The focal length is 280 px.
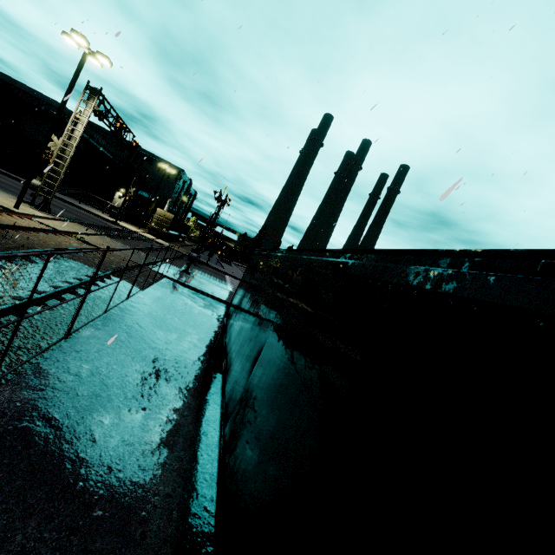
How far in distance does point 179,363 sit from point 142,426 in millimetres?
2935

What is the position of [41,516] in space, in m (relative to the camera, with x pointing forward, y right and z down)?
(3.04, -2.59, 2.62)

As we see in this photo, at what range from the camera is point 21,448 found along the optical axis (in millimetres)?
3395

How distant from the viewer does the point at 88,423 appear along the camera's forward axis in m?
4.36

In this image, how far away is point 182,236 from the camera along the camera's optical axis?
58.4 metres

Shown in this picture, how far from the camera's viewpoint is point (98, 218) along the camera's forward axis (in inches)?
1280

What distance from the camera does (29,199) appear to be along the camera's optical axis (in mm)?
22656

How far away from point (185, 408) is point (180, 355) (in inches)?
102

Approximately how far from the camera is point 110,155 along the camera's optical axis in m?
50.9

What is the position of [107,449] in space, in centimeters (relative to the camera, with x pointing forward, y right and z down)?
(425, -260, 264)

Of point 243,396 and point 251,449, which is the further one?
point 243,396

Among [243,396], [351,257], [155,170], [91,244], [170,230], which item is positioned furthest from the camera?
[155,170]

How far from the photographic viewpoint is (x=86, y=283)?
355 inches

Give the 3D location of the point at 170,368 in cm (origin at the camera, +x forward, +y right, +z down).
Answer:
(744, -287, 245)

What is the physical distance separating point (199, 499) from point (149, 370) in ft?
11.6

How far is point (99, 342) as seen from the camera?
647 centimetres

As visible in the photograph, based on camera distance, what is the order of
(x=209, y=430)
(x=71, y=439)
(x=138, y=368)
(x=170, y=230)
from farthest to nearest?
(x=170, y=230) > (x=138, y=368) > (x=209, y=430) > (x=71, y=439)

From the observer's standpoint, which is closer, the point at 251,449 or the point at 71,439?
the point at 251,449

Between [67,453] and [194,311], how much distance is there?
10.1m

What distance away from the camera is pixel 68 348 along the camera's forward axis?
5.71 m

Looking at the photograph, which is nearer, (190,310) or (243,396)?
(243,396)

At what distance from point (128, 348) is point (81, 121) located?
1869cm

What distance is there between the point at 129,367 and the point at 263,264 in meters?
3.95
